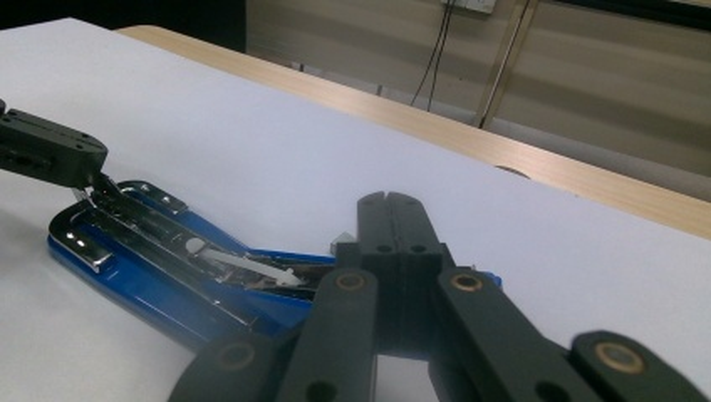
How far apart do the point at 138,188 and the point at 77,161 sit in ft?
0.126

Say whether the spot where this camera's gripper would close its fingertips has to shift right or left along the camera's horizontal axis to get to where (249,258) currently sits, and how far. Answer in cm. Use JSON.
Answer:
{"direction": "left", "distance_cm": 5.4}

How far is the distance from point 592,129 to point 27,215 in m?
1.487

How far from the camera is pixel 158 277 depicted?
16.3 cm

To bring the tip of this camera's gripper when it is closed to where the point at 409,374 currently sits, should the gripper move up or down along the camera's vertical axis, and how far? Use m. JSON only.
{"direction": "down", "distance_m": 0.068}

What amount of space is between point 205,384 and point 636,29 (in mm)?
1442

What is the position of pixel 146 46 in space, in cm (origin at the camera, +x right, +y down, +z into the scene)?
(-23.5, -17.4, 40.8)

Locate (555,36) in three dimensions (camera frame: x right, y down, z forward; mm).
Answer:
(645, -528, 1162)

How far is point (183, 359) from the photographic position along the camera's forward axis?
15.1cm

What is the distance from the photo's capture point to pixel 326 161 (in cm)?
27.2

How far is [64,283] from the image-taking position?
0.171 meters

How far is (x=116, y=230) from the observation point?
174mm

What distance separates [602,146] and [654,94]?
0.212 metres

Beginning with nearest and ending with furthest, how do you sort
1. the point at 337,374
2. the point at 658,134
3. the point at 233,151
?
the point at 337,374 < the point at 233,151 < the point at 658,134

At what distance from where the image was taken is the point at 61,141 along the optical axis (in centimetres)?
16.2

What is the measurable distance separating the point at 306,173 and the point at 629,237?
8.78 inches

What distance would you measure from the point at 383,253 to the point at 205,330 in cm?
11.0

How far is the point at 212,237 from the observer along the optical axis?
0.189 metres

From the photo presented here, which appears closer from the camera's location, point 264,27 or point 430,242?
point 430,242

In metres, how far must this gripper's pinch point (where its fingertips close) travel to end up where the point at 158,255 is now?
0.113

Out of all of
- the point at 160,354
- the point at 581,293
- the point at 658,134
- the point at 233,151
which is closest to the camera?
the point at 160,354

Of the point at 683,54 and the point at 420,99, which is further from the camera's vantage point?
the point at 420,99

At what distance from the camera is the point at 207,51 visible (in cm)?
47.1

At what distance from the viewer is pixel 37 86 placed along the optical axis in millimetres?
314

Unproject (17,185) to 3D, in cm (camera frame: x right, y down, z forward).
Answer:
(-20.4, -0.9, 21.9)

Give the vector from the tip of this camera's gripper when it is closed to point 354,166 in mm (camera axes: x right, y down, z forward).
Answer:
(-9, -32, 159)
